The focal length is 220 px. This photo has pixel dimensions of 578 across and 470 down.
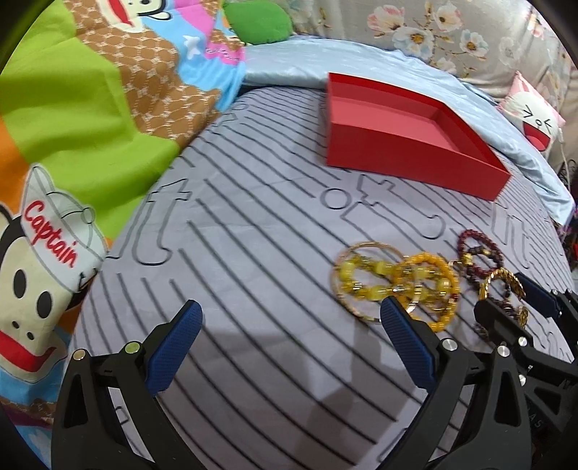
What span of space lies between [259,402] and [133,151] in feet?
0.899

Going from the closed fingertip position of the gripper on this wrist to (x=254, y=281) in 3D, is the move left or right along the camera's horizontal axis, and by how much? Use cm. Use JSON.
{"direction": "left", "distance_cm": 2.3}

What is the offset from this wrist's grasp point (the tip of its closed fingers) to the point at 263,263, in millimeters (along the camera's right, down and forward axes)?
(-18, -15, 20)

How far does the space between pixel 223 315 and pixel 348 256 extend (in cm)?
9.4

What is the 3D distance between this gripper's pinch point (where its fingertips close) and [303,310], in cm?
1.6

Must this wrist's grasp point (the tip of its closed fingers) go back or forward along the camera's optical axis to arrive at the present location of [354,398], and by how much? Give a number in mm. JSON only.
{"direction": "back", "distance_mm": 31}

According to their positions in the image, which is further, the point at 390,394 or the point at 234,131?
the point at 234,131

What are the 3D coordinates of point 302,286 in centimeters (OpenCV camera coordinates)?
(0.9, 3.4, 14.2)

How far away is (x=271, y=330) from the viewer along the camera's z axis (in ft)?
0.410

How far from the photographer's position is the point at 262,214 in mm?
176

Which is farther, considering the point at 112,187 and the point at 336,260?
the point at 112,187

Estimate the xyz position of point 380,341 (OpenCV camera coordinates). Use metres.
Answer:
(0.058, 0.067, 0.120)

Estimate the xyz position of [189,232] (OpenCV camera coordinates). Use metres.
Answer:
(-0.078, -0.002, 0.163)

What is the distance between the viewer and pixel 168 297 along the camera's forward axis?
132 millimetres

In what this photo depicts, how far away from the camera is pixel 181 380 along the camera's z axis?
0.101 metres

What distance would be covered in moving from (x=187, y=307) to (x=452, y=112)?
0.468m

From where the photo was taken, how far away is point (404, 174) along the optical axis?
204 mm

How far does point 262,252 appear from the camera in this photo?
15.6cm

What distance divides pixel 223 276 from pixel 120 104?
0.236 meters

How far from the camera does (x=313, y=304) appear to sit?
0.445 feet

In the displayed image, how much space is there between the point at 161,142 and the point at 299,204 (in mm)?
193

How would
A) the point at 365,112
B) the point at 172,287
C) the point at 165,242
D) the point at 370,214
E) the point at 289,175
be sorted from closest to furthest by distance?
the point at 172,287 → the point at 165,242 → the point at 370,214 → the point at 289,175 → the point at 365,112

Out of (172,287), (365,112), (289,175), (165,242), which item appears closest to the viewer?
(172,287)

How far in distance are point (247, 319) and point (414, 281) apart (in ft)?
0.380

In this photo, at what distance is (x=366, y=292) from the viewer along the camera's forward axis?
0.450ft

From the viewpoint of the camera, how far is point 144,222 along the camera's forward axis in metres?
0.168

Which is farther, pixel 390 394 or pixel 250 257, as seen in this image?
pixel 250 257
